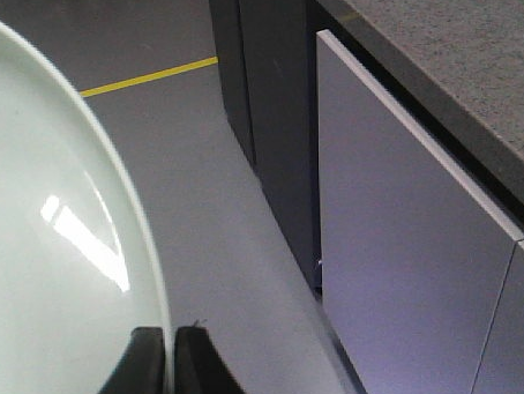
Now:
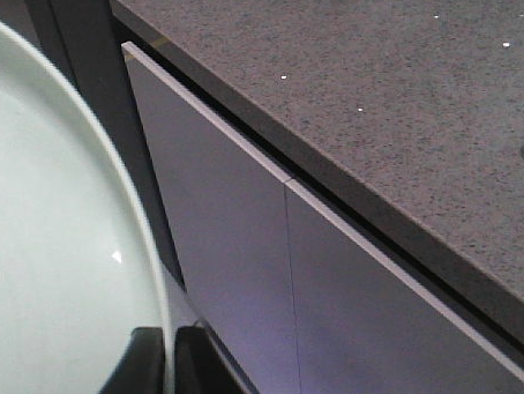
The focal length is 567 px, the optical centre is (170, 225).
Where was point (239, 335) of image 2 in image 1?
[381, 371]
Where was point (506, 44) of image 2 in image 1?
out of view
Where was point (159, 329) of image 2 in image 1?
on the gripper
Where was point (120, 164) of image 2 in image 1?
moved
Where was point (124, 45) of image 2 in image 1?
[320, 34]
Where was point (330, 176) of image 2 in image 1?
out of view
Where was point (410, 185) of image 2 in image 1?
out of view
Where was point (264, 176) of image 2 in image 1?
[486, 224]
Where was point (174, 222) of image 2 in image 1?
[329, 231]
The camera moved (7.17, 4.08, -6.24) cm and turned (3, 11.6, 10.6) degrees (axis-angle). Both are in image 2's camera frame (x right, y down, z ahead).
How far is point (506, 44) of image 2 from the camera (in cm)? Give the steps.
Match in image 1: out of view, so can't triangulate
Depth ≈ 58.7 cm
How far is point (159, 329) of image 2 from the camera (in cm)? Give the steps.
Match in image 1: it moves with the camera, so can't triangulate
Depth ≈ 11.3 cm
